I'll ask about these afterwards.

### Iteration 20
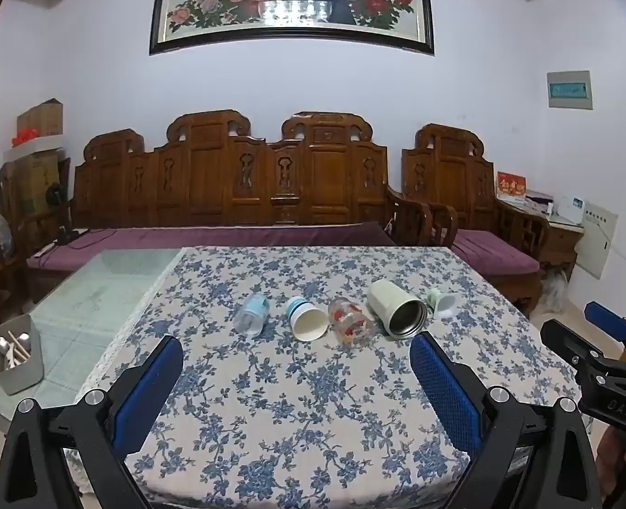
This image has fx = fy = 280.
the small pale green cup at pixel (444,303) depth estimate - 0.60 meters
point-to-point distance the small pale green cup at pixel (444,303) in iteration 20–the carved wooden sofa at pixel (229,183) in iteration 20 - 1.34 meters

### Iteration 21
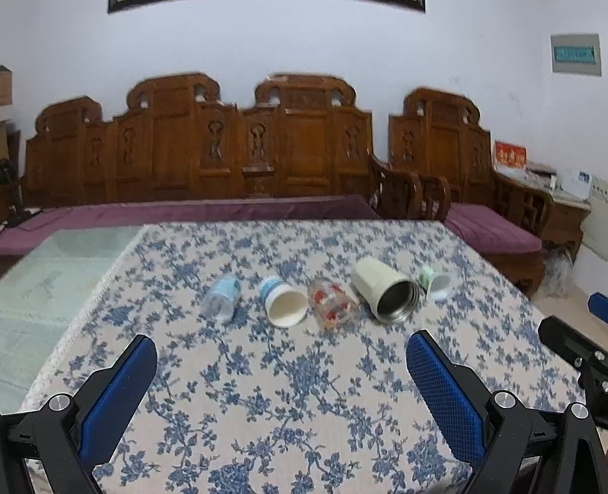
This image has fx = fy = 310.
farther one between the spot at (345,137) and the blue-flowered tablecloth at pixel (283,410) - The spot at (345,137)

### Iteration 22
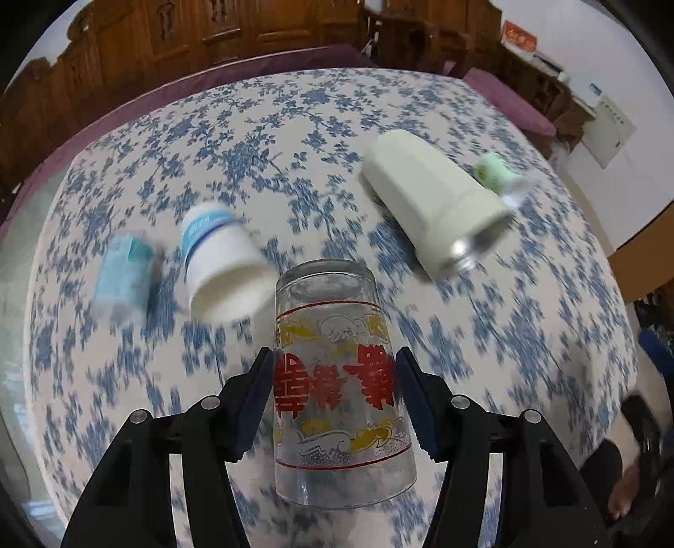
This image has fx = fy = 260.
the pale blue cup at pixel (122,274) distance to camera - 0.16 meters
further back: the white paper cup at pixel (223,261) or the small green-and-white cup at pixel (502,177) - The small green-and-white cup

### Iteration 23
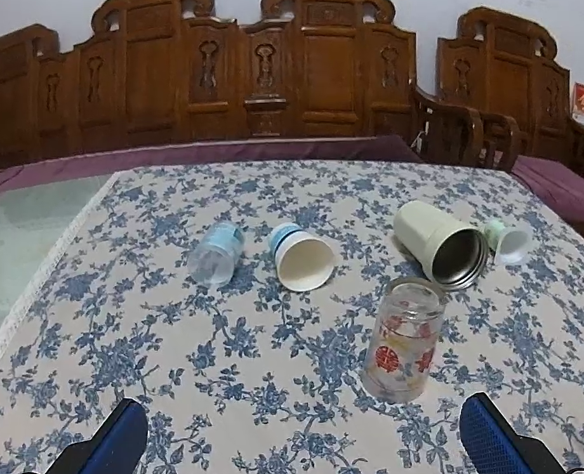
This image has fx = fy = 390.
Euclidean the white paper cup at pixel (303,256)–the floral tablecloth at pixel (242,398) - 0.19 meters
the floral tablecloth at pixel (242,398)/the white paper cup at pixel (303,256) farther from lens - The white paper cup
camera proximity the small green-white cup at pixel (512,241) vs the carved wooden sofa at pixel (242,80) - The small green-white cup
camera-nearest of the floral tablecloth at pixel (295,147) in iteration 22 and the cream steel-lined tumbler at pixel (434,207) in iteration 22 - The cream steel-lined tumbler
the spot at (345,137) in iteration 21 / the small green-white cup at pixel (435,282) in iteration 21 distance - 1.16 meters
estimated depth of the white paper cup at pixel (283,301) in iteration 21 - 0.52 meters
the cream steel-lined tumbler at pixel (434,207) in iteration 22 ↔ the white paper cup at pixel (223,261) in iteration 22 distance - 0.15 meters
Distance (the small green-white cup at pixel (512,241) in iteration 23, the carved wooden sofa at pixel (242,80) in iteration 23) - 1.23 meters
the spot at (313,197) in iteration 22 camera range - 0.26 meters
